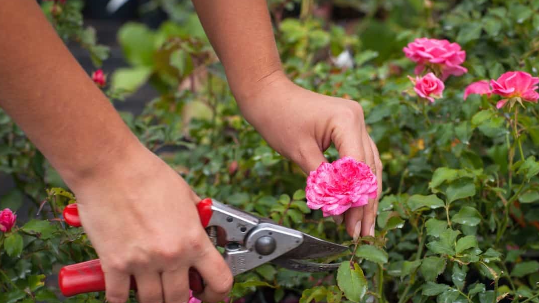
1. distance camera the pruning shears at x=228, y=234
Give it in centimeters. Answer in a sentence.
The pruning shears at x=228, y=234 is at a depth of 69.4 cm.
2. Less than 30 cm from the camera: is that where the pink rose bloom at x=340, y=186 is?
no
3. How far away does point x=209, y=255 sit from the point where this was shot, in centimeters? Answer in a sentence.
From the viewpoint of this photo, point x=209, y=255 is 62.0 cm away.
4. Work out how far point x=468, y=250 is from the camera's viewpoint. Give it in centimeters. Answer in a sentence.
The camera sees point x=468, y=250 at a depth of 75.4 cm.
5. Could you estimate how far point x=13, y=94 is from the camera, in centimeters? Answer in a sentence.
The distance between the lens and point x=13, y=94 is 58.7 cm.
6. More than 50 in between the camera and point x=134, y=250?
no
